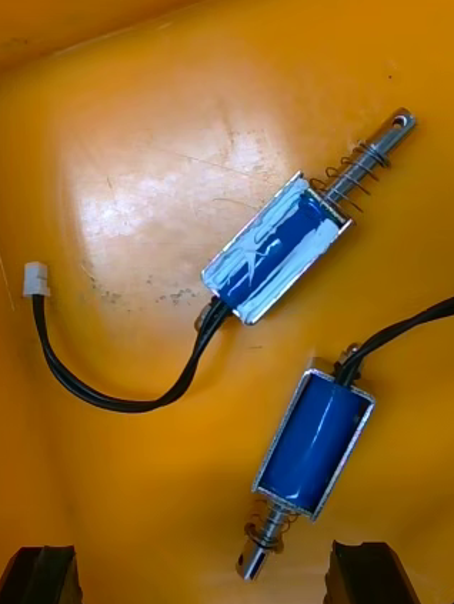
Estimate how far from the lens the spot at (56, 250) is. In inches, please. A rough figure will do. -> It's about 5 inches away.
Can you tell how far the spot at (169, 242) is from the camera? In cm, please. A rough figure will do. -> I'd estimate 13 centimeters.
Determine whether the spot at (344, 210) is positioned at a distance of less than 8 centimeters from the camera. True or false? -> False.
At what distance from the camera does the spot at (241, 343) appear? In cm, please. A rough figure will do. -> About 13 centimeters from the camera.
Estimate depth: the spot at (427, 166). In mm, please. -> Close to 120 millimeters.
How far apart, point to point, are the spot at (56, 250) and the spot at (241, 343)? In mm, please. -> 51 millimeters or so.
